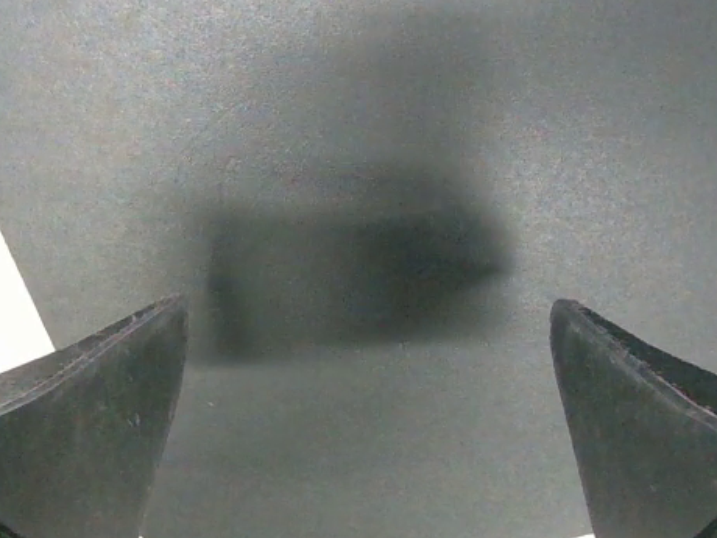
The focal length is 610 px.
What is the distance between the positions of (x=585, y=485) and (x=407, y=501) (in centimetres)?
8.4

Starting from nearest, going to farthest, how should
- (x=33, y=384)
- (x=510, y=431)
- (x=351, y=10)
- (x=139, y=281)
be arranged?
(x=33, y=384), (x=351, y=10), (x=139, y=281), (x=510, y=431)

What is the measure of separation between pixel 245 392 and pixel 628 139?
128 millimetres

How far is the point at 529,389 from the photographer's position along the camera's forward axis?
183mm

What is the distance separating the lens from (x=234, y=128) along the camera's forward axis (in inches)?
6.03

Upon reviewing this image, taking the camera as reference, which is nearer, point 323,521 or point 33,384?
point 33,384

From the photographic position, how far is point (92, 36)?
0.14 m

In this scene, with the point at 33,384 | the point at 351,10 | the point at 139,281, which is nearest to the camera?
the point at 33,384

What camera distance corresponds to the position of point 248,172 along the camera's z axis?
15.7cm

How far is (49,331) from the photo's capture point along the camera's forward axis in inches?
6.78

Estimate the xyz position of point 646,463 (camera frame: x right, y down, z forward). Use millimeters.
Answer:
(44, 30, 93)

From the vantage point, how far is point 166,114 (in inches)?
5.96

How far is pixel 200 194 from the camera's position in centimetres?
15.9

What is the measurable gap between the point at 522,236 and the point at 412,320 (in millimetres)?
39

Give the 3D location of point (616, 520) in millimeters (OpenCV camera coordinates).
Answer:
(45, 44, 107)

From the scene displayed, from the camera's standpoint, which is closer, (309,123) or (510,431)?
(309,123)

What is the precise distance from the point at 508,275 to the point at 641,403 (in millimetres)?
77

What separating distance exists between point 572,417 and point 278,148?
0.310 feet

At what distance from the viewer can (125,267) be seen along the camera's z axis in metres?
0.17

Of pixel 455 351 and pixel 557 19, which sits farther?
pixel 455 351

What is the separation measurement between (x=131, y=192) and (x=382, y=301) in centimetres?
7.2

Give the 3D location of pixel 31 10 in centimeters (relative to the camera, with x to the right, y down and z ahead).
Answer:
(-7.6, -6.0, 14.2)

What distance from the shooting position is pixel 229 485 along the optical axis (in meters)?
0.19
